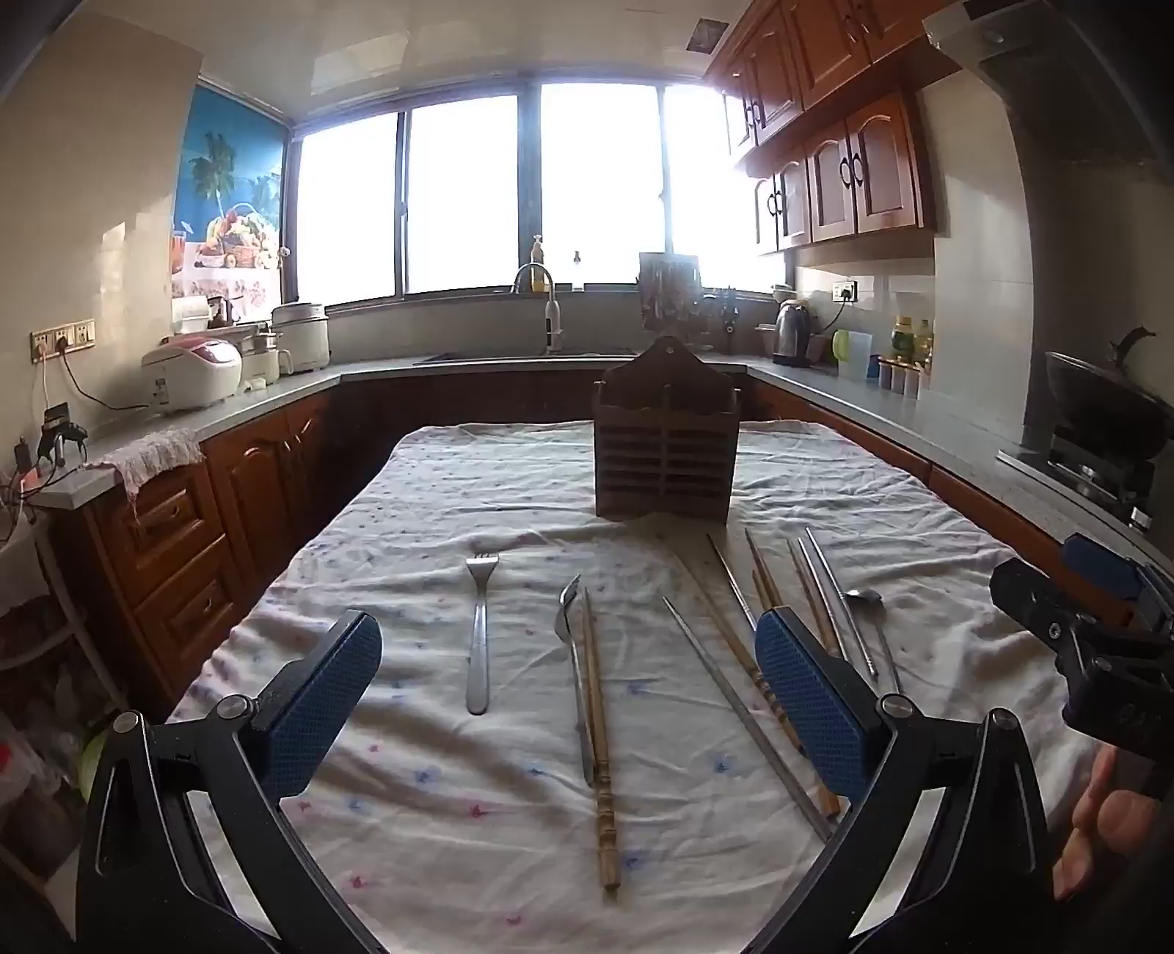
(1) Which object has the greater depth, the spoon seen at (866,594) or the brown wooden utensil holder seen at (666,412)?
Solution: the brown wooden utensil holder
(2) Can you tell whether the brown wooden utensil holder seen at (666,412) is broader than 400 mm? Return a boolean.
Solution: false
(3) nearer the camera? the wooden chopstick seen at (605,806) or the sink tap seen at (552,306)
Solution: the wooden chopstick
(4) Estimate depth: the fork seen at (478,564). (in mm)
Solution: approximately 369 mm
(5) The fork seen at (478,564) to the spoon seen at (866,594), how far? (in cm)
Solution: approximately 32 cm
